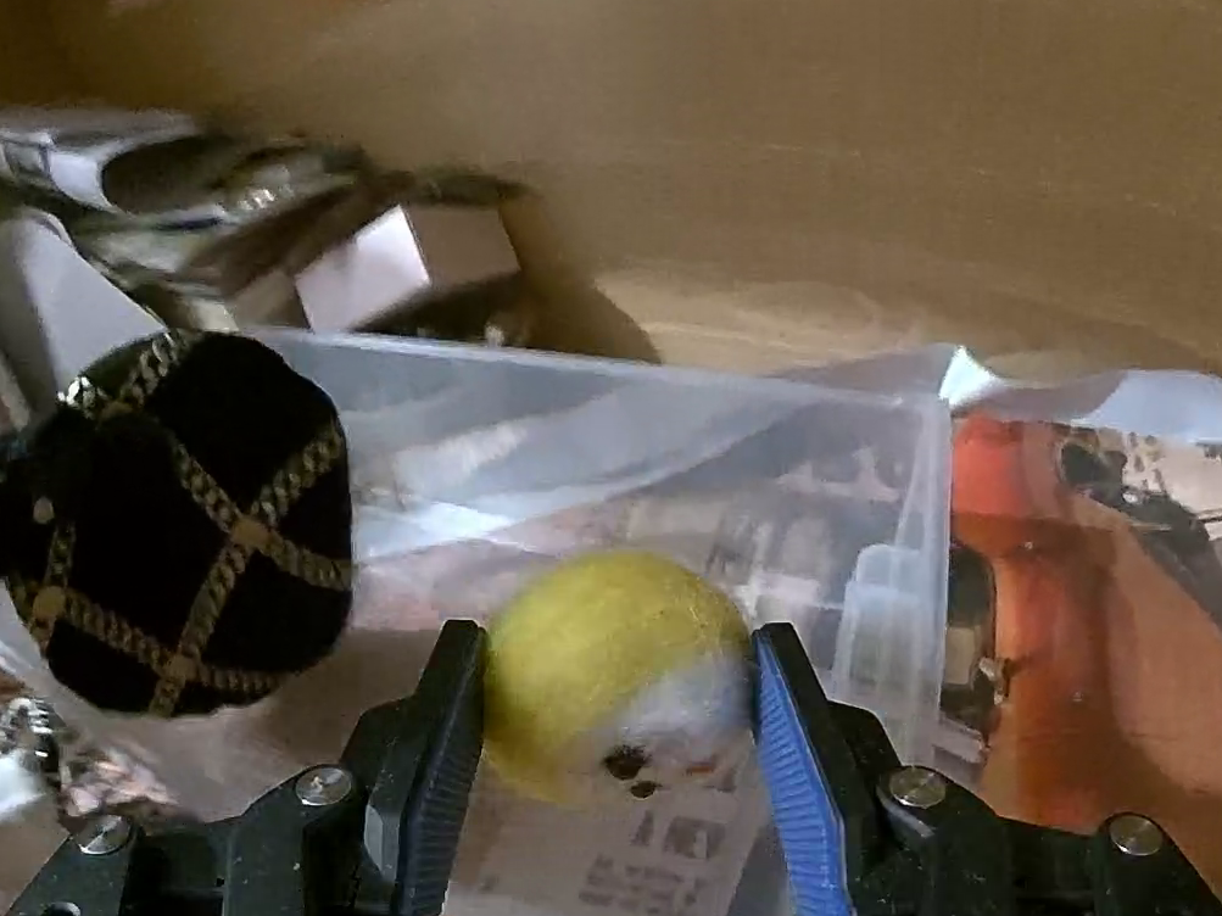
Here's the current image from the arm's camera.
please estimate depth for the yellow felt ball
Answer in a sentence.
From where the picture was taken, the yellow felt ball is about 10 cm away.
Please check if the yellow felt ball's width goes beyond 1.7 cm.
yes
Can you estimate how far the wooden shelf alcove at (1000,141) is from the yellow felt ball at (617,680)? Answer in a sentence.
The direct distance between the yellow felt ball and the wooden shelf alcove works out to 24 cm.
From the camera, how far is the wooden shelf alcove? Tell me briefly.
The depth of the wooden shelf alcove is 23 cm.
